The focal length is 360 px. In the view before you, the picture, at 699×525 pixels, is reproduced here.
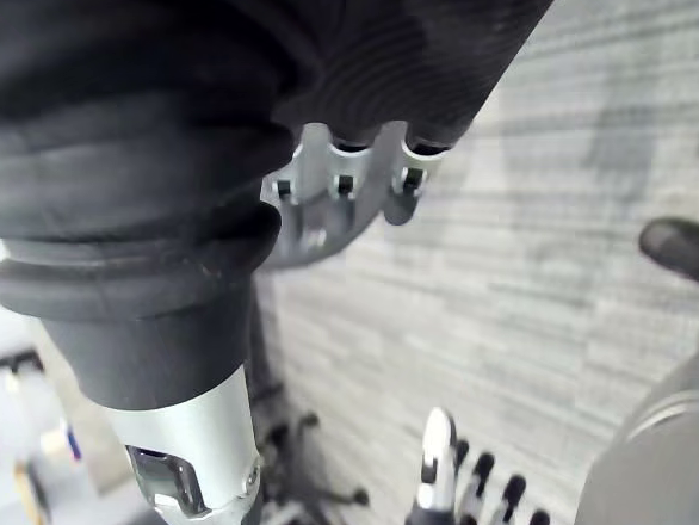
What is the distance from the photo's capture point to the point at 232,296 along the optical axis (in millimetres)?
83

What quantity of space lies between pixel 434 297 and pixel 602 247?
1.209ft

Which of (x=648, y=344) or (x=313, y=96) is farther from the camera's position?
(x=648, y=344)

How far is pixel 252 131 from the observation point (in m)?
0.06

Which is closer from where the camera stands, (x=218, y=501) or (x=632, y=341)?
(x=218, y=501)

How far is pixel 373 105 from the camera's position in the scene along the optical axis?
117 mm

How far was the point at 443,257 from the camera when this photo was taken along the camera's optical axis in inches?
33.02

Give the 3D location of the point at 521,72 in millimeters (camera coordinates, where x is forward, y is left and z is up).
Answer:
(617, -280, 310)

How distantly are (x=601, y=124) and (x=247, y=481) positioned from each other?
661 millimetres

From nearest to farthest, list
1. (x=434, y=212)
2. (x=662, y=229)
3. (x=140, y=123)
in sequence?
1. (x=140, y=123)
2. (x=662, y=229)
3. (x=434, y=212)

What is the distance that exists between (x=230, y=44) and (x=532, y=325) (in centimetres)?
79.0

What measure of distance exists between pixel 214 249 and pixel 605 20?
677 millimetres

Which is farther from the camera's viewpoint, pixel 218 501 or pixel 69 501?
pixel 69 501

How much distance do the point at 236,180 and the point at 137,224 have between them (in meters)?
0.02

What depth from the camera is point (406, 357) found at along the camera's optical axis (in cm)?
103.7

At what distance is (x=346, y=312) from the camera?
1.20 meters

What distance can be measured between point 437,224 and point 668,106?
0.42 meters

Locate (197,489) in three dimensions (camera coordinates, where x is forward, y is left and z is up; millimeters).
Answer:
(118, 52, -77)

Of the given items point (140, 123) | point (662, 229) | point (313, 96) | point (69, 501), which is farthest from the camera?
point (69, 501)

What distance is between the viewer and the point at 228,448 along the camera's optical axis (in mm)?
116

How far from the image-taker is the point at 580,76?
564mm

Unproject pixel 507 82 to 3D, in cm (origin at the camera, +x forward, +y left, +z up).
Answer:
(63.7, -26.6, 30.2)

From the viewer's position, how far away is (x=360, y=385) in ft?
4.17
